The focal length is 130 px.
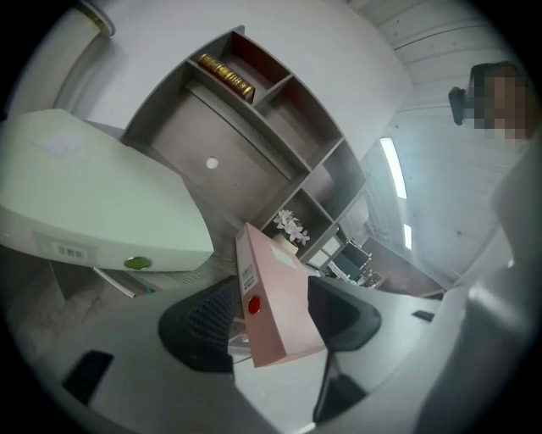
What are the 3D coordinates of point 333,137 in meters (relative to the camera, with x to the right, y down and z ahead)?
(0.262, -0.345, 0.475)

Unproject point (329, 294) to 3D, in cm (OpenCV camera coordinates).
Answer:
(3.5, 4.8, 6.8)

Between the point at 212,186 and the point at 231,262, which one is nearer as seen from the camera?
the point at 231,262

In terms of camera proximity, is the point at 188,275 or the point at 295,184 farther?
the point at 295,184

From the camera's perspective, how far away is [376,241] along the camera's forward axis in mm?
4239

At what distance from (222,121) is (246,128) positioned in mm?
100

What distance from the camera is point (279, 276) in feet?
0.75

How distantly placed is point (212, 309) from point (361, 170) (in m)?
0.69

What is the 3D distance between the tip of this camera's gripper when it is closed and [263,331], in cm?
8.9

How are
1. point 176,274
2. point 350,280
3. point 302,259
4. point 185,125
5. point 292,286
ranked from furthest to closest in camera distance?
point 350,280 > point 302,259 > point 185,125 > point 292,286 > point 176,274

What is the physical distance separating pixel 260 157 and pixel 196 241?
1.513 feet

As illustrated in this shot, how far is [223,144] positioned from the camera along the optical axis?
0.45 m

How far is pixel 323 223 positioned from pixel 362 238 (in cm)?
546.8

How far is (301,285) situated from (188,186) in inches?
18.63

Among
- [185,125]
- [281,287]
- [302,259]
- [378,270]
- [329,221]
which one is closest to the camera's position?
[281,287]

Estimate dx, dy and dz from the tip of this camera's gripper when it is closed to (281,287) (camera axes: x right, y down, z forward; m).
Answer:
(0.007, 0.068, 0.092)

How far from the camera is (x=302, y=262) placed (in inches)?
35.07

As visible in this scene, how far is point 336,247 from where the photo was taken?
1.04m

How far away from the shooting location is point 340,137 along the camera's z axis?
1.422 ft

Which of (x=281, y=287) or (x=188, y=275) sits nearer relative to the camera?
(x=188, y=275)

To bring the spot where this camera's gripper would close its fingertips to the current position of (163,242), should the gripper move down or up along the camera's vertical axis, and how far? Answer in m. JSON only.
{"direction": "up", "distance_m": 0.028}

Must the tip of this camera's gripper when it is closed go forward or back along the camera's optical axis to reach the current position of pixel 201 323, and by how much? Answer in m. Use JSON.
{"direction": "back", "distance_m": 0.064}

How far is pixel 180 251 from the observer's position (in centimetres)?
11.8

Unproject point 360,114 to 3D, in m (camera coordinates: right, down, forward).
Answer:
(0.513, -0.607, 0.542)

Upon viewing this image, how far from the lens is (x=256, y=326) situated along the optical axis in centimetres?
13.6

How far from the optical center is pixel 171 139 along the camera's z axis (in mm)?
385

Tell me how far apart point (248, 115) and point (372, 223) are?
5.43 metres
